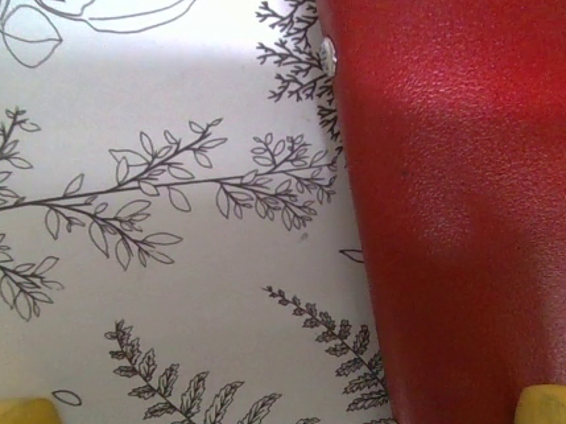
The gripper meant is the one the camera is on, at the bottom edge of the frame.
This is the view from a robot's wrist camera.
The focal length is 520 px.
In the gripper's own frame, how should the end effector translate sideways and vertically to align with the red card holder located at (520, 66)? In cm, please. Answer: right 3.6 centimeters, then up 5.8 centimeters
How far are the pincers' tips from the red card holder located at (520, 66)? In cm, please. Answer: 7.0 centimeters
